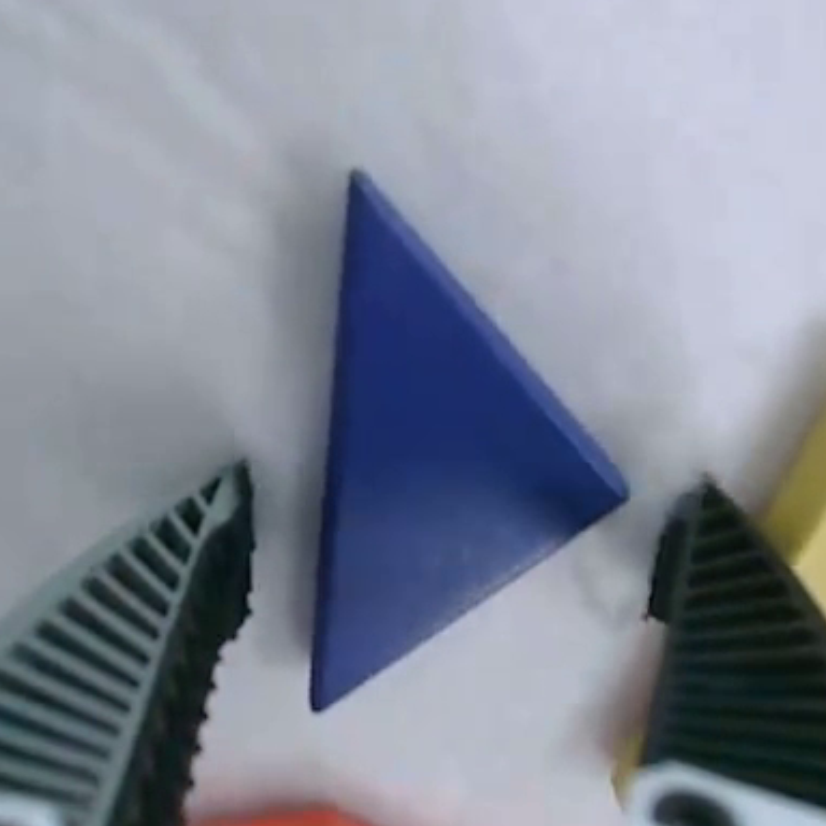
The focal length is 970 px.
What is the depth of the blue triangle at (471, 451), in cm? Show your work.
Real size ≈ 3.4 cm
Edges: (331, 441), (614, 462)
Apparent size = √((614 − 331)² + (462 − 441)²) = 284 px
Depth = focal length × real size ÷ apparent size = 970 × 3.4 ÷ 284 = 11.6 cm
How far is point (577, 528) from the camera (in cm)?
11.7
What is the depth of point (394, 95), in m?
0.10
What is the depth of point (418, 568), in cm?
11.7
